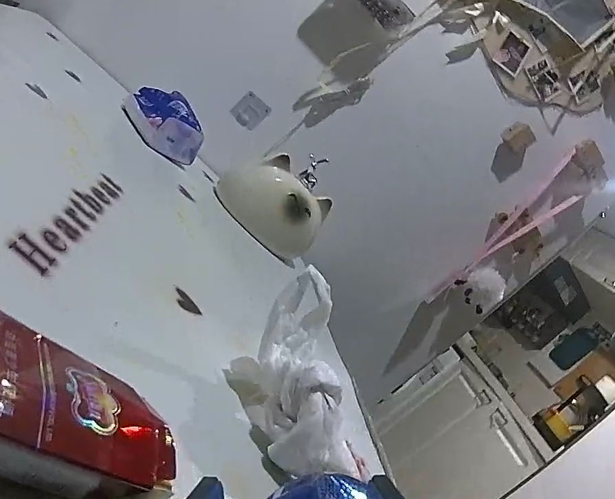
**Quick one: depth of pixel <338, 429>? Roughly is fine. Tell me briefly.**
The distance between the lens and pixel <338, 429> is 276mm.

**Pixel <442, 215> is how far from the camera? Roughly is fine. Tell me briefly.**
The depth at pixel <442, 215> is 1032mm.

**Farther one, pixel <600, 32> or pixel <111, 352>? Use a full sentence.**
When pixel <600, 32> and pixel <111, 352> are compared by camera distance, the farther is pixel <600, 32>.

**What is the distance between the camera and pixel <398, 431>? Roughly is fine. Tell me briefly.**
From the lens, pixel <398, 431> is about 2589mm away.

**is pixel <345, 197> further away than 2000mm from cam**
Nope

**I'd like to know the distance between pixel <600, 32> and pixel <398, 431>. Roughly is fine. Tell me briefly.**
From pixel <600, 32> to pixel <398, 431> it is 2221mm.

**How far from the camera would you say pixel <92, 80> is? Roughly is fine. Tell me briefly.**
Pixel <92, 80> appears at a camera distance of 700mm.

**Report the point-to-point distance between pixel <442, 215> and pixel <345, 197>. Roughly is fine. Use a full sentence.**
In the real scene, pixel <442, 215> and pixel <345, 197> are separated by 207mm, point to point.

